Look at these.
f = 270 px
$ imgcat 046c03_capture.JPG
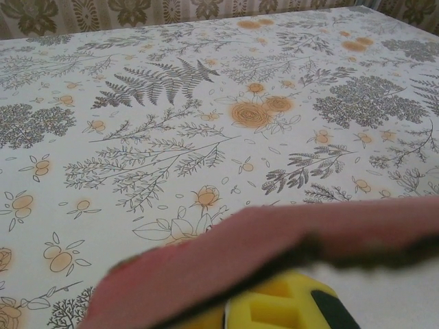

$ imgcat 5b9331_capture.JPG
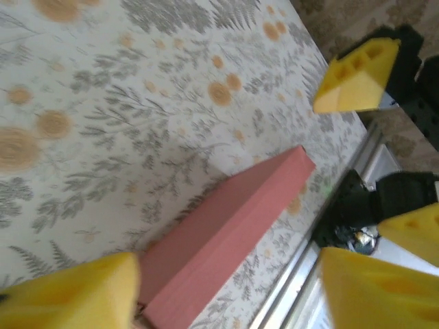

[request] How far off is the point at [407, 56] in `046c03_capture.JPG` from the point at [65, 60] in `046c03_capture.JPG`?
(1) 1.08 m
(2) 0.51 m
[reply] (2) 0.51 m
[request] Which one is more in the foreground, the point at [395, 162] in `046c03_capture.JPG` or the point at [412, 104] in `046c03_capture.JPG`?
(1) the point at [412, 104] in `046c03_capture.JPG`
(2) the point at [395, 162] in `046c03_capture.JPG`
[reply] (2) the point at [395, 162] in `046c03_capture.JPG`
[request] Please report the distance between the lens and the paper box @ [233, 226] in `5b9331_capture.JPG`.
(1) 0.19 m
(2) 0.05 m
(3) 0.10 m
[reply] (1) 0.19 m
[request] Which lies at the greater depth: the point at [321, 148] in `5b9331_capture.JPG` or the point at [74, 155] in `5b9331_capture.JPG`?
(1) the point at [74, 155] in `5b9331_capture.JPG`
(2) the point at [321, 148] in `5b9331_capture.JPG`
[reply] (2) the point at [321, 148] in `5b9331_capture.JPG`
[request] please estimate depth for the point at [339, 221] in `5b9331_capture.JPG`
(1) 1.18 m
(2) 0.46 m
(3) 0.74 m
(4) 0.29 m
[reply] (2) 0.46 m
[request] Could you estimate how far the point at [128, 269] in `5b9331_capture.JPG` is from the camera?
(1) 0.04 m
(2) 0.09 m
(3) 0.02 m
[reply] (2) 0.09 m
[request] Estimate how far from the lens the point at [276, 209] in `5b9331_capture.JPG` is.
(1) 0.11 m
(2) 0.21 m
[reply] (2) 0.21 m
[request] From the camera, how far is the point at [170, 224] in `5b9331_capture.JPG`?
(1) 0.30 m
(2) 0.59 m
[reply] (1) 0.30 m
